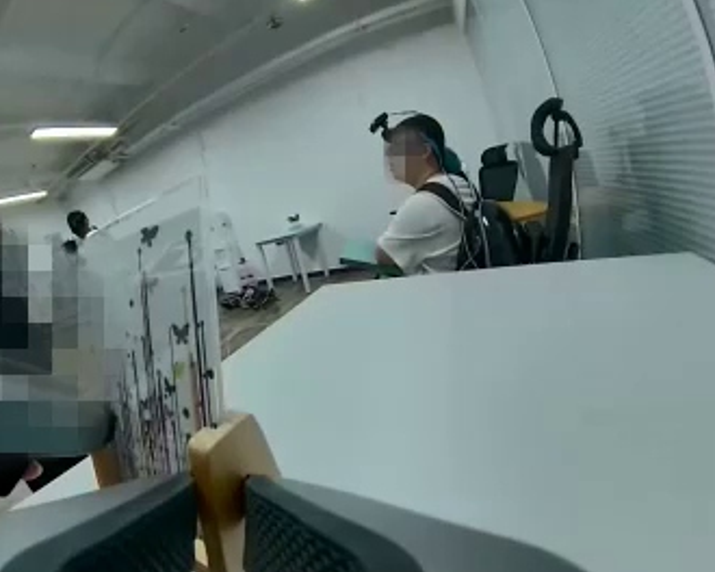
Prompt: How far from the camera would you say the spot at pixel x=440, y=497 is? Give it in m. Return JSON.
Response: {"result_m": 0.262}

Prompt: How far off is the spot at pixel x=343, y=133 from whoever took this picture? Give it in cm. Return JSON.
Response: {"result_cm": 417.1}

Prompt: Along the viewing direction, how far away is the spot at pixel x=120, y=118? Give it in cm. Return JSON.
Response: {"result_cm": 408.2}

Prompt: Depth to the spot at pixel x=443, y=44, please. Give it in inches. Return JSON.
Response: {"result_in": 144.2}

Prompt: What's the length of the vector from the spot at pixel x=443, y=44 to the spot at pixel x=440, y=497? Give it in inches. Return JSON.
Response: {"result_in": 182.8}

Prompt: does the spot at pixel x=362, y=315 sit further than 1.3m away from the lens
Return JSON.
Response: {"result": false}

